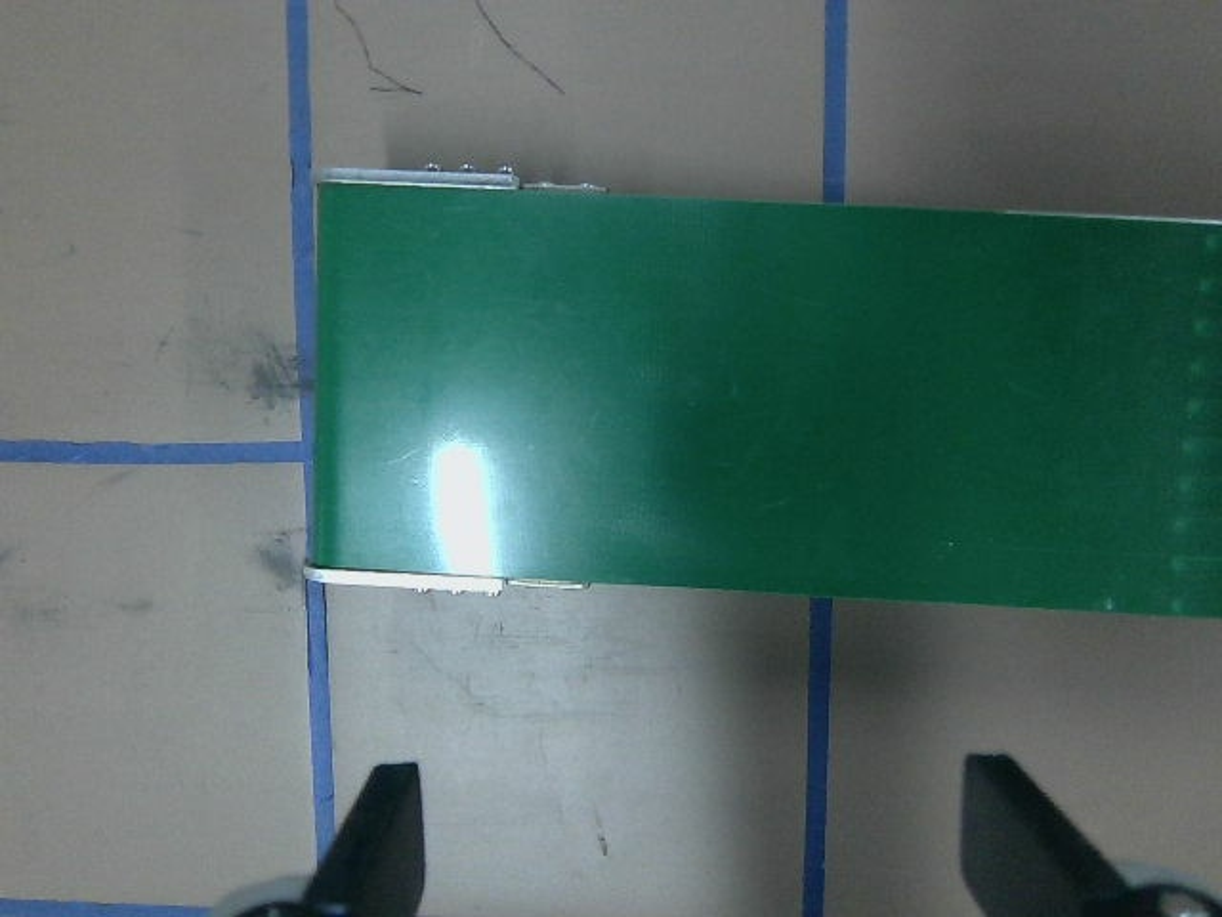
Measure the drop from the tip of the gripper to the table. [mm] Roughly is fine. 258 mm
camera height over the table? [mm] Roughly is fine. 412 mm
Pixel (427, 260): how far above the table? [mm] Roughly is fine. 68 mm
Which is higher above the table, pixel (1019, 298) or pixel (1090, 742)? Pixel (1019, 298)
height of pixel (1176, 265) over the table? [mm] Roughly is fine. 62 mm
